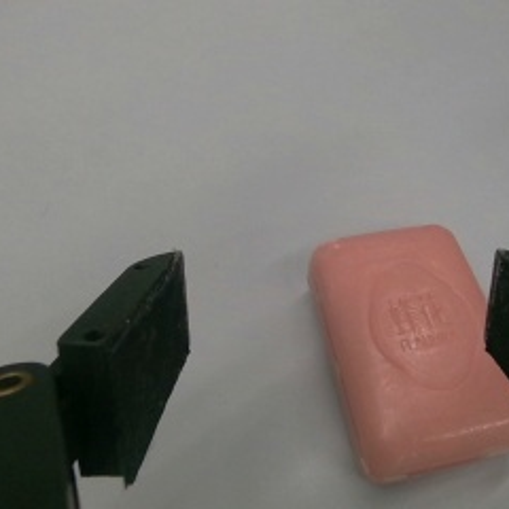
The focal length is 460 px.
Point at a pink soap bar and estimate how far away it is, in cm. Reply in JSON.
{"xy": [437, 412], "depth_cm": 12.4}
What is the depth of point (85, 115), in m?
0.232
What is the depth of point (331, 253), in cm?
15.4
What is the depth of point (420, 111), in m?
0.239
